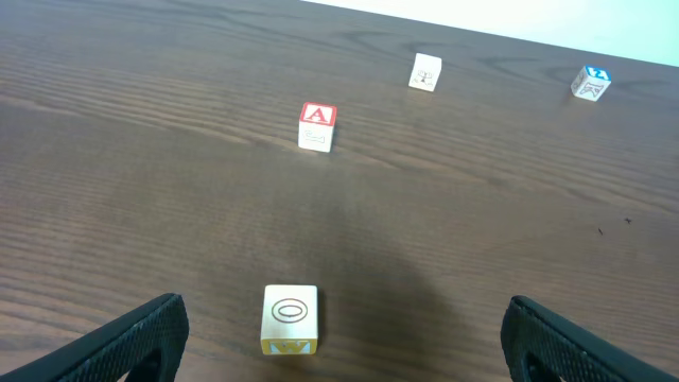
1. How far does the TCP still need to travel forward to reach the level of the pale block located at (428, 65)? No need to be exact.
Looks like 34 centimetres.
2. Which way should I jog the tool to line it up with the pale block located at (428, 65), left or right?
It's right for the pale block located at (428, 65).
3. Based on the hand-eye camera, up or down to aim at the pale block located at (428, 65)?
Head up to aim at the pale block located at (428, 65).
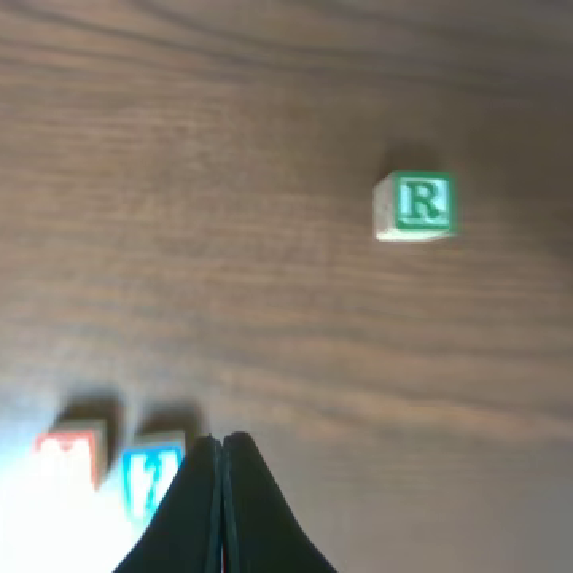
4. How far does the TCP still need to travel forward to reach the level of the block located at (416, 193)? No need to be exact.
Looks like 17 centimetres.
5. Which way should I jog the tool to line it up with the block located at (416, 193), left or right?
It's right for the block located at (416, 193).
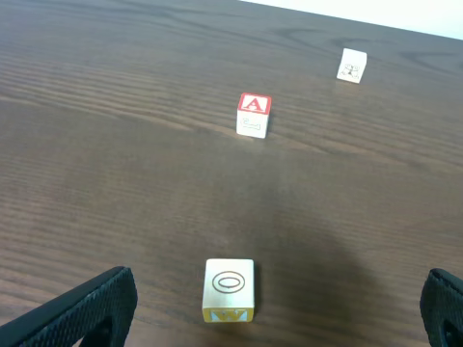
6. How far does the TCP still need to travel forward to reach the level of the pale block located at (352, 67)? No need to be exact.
Looks like 34 centimetres.
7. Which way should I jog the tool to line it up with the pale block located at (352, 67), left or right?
It's right for the pale block located at (352, 67).
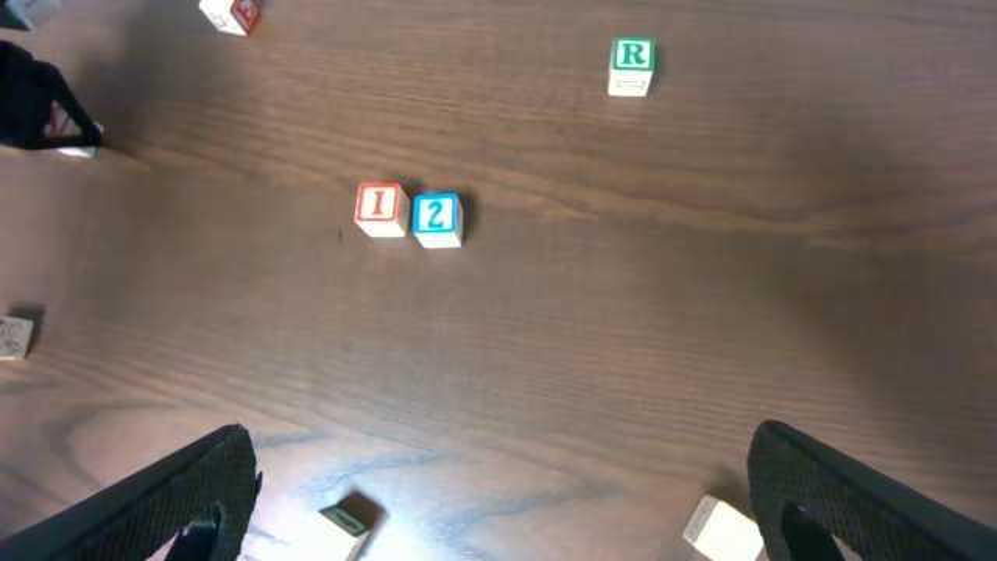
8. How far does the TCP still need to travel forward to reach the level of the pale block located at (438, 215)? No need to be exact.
Looks like 26 centimetres.
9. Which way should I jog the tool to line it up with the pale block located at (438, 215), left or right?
It's left for the pale block located at (438, 215).
